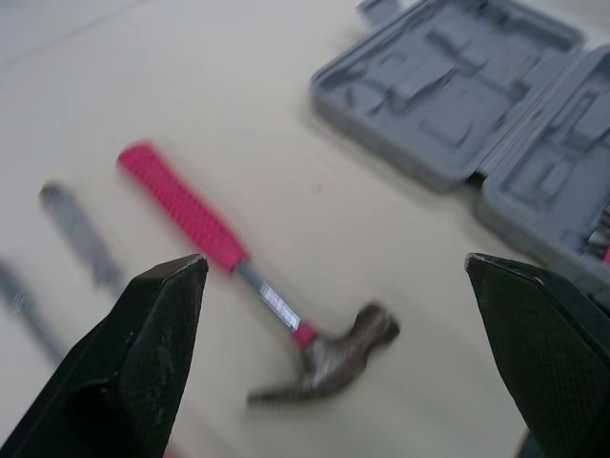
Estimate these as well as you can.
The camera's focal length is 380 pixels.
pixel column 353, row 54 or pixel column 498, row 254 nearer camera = pixel column 498, row 254
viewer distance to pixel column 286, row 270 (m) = 0.190
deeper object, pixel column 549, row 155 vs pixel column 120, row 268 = pixel column 549, row 155
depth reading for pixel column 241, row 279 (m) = 0.185
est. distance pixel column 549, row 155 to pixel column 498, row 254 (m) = 0.080
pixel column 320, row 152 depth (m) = 0.230
